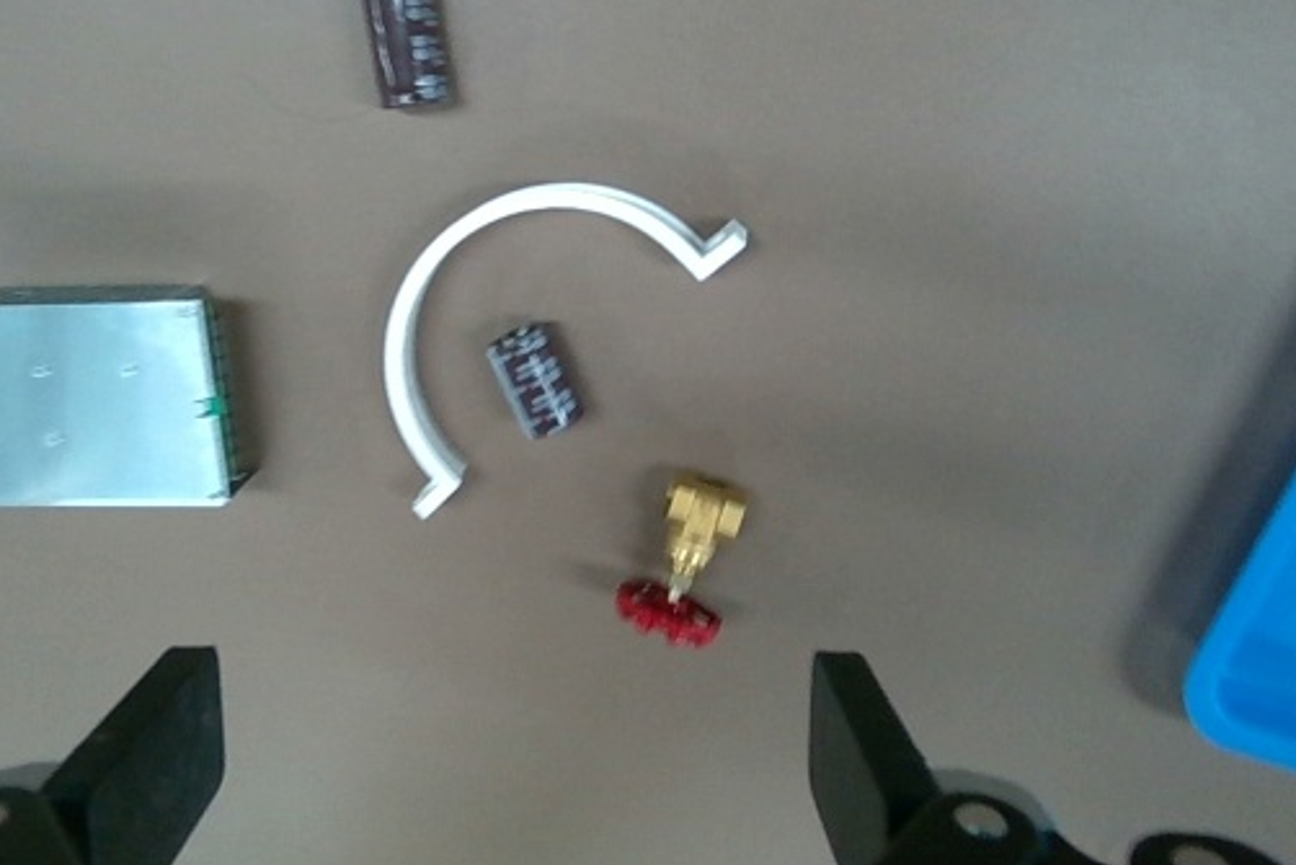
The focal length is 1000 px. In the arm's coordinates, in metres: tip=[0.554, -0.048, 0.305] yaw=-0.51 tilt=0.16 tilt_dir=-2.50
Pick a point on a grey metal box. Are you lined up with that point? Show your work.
Grey metal box: pixel (81, 391)
Where the gripper would land: (599, 304)
Offset right in the image ≈ -0.234 m
Offset up in the image ≈ -0.031 m
Image right, in the arm's axes = (cos(yaw), sin(yaw)) = (cos(-0.51), sin(-0.51)) = (0.873, -0.488)
Image up, in the arm's axes = (-sin(yaw), cos(yaw)) = (0.488, 0.873)
Move = offset right × image right + offset up × image up = -0.234 × (0.873, -0.488) + (-0.031) × (0.488, 0.873) = (-0.219, 0.087) m
Target = tip + move = (0.554, -0.048) + (-0.219, 0.087) = (0.335, 0.039) m
Length of the move = √((-0.219)² + 0.087²) = 0.236 m
Lined up (within 0.02 m)? 0.236 ≥ 0.02, so no
